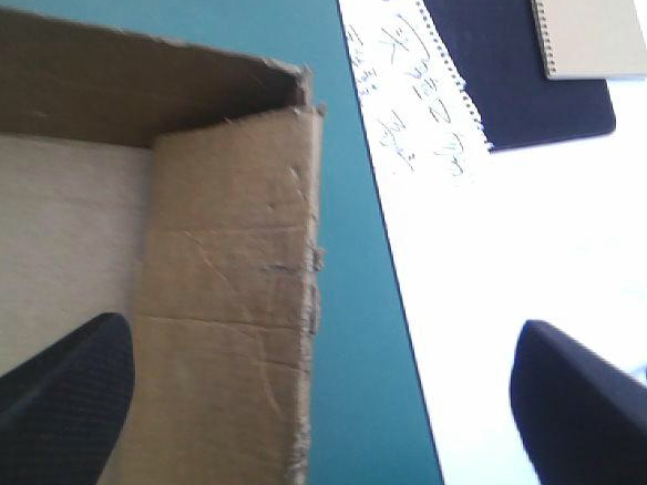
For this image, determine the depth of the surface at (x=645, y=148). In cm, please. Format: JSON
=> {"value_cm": 40.5}
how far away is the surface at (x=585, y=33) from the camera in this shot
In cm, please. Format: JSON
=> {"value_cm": 40.1}
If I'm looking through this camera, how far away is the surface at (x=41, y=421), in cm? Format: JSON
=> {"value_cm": 8.7}
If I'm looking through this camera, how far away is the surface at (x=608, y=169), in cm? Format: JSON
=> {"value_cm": 39.2}
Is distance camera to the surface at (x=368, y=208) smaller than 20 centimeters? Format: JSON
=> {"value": false}
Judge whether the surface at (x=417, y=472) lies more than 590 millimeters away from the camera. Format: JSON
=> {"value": false}
